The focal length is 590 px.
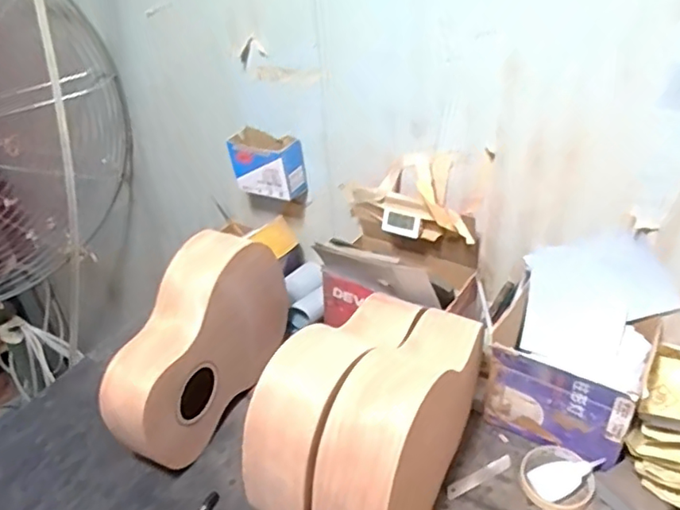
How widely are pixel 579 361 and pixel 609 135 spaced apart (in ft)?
1.007

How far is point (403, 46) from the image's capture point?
0.720 meters

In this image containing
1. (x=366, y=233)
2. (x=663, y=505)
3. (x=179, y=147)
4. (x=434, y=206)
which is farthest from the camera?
(x=179, y=147)

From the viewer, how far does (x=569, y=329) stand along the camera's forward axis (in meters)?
0.781

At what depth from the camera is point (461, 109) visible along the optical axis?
2.369ft

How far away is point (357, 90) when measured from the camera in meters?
0.785

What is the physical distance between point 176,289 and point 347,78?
13.87 inches

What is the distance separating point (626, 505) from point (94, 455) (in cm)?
65.4

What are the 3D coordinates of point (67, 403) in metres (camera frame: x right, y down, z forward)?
(-0.395, 0.216, 0.849)

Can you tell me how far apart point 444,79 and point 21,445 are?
74.8 centimetres

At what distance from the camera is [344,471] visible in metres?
0.524

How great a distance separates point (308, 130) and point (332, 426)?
492mm

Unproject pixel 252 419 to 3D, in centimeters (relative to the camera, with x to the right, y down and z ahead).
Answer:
(-8.5, 16.0, 56.8)

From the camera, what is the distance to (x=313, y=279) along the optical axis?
1.017 metres

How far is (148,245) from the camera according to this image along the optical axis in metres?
1.350

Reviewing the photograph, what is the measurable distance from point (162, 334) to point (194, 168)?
54.0cm

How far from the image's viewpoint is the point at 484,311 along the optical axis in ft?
2.701

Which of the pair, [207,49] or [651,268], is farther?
[207,49]

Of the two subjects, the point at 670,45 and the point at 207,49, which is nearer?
the point at 670,45

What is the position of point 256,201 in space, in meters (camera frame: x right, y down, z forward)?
(-0.138, -0.089, 0.971)

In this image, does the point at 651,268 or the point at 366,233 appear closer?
the point at 651,268

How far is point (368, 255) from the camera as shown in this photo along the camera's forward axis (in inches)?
29.31

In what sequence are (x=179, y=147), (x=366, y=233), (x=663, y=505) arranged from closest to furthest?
(x=663, y=505) < (x=366, y=233) < (x=179, y=147)
